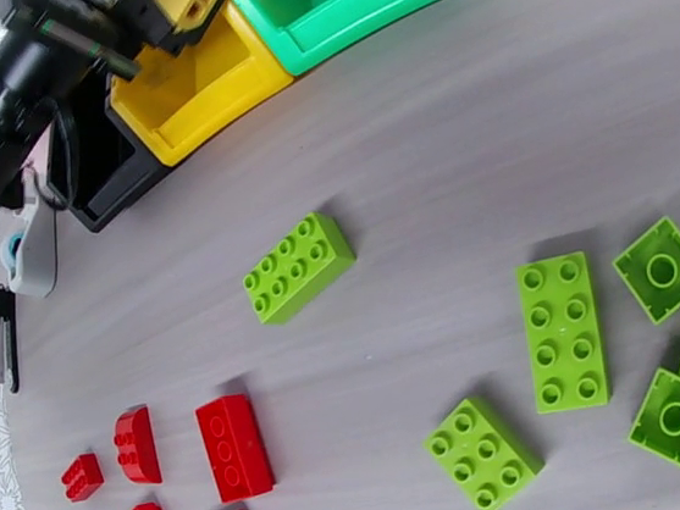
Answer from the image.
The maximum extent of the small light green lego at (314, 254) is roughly 2.6 in.
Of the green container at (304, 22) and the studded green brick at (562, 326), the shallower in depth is the studded green brick.
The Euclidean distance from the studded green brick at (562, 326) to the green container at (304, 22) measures 8.1 in.
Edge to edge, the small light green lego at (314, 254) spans 1.4 in.
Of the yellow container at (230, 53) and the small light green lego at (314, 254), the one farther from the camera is the yellow container.
